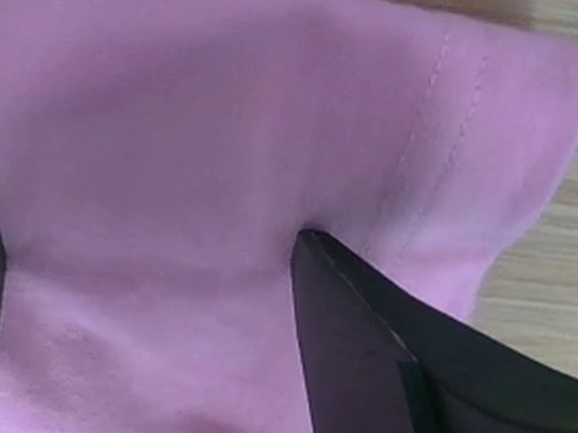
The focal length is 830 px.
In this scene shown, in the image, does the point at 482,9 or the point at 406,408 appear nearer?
the point at 406,408

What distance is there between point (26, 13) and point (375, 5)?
57 mm

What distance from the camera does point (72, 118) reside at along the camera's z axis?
0.453 feet

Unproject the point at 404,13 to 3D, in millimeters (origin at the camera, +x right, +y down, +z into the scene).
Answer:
(19, -33, 137)

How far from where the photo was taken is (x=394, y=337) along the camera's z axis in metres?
0.097

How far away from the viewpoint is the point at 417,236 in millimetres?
159

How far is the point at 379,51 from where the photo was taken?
140 millimetres

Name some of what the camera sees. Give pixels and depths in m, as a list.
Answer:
- shirt (175, 104): 0.139 m

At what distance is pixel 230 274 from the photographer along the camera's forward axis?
0.524ft

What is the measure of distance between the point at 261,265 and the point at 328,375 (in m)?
0.039

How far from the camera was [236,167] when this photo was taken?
147 mm

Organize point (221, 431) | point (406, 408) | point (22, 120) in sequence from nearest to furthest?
point (406, 408)
point (22, 120)
point (221, 431)

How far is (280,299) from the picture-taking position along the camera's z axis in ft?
0.540

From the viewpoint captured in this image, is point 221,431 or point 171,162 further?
point 221,431

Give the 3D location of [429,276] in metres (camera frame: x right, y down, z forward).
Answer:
(0.026, 0.011, 0.165)

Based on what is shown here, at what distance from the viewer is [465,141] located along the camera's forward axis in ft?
0.489
